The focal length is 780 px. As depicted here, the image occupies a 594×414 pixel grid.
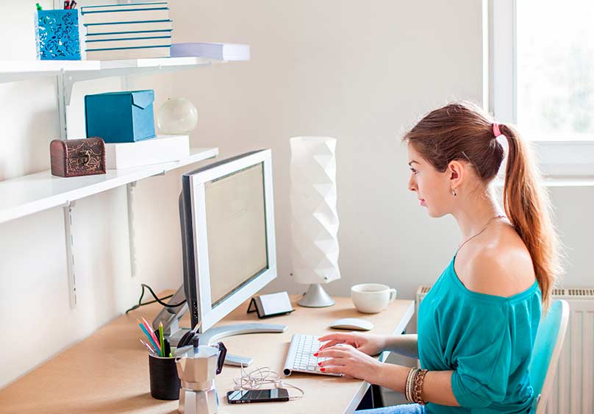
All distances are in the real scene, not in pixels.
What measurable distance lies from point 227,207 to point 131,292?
0.59m

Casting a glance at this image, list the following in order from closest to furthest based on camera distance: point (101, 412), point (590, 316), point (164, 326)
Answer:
point (101, 412)
point (164, 326)
point (590, 316)

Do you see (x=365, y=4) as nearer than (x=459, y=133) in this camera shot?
No

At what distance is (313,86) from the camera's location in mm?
2523

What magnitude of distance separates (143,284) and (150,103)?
2.01 ft

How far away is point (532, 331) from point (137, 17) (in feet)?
3.68

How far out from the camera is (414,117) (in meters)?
2.47

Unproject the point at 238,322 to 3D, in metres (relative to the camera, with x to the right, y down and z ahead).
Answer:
(-0.16, 0.32, 2.15)

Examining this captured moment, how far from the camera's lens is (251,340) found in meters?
2.02

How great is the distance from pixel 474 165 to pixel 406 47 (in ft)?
2.90

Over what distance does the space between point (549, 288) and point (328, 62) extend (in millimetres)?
1125

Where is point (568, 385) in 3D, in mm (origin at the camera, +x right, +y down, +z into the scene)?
(825, 543, 2377)

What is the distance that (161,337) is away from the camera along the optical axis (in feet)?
5.56

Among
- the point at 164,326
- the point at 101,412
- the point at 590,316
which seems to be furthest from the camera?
the point at 590,316

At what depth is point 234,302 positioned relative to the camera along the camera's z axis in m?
1.96

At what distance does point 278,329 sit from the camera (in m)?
2.07

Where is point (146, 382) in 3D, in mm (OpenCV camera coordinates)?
(-339, 394, 1764)

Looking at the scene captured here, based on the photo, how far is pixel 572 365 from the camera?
236cm

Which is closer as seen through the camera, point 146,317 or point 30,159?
point 30,159

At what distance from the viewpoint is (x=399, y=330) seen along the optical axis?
2.09m

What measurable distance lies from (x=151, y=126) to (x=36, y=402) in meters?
0.72

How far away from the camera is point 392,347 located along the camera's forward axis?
1.89 meters

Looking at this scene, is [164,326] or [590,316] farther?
[590,316]
